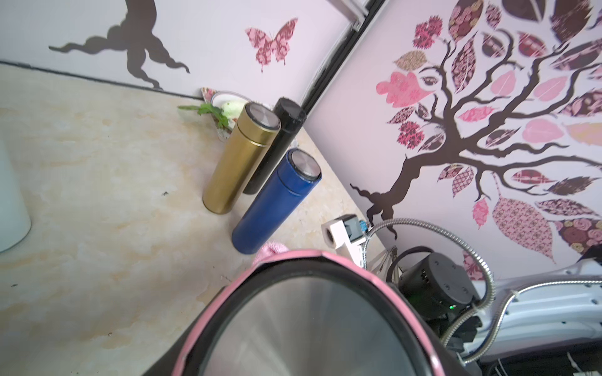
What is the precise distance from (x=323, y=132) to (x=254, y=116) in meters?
0.661

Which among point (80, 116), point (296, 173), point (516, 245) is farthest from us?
point (516, 245)

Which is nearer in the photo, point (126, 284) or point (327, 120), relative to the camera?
point (126, 284)

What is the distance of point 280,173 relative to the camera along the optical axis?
30.2 centimetres

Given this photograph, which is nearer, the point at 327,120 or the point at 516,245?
the point at 516,245

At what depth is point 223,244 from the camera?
15.73 inches

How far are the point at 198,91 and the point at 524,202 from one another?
3.107 feet

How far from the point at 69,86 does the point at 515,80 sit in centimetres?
100.5

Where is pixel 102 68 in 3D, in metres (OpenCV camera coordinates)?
(-0.459, -0.238, 0.478)

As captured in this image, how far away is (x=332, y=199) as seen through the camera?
2.331 ft

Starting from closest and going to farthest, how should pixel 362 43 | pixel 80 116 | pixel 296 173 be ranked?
pixel 296 173
pixel 80 116
pixel 362 43

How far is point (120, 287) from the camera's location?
0.283m

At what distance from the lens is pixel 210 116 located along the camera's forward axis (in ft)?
1.976

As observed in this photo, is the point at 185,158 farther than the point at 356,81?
No

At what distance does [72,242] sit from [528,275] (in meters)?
0.945

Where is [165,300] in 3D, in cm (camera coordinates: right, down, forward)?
(-19.8, 16.2, 30.2)

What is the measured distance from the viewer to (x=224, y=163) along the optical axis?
362 mm

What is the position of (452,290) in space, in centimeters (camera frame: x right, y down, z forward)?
(17.6, 12.2, 24.8)

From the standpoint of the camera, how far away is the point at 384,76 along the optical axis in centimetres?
74.8

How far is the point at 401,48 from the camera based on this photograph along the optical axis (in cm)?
70.2

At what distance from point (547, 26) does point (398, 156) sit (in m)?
0.431

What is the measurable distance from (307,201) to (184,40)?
511 millimetres

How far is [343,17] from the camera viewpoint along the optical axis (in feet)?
2.481
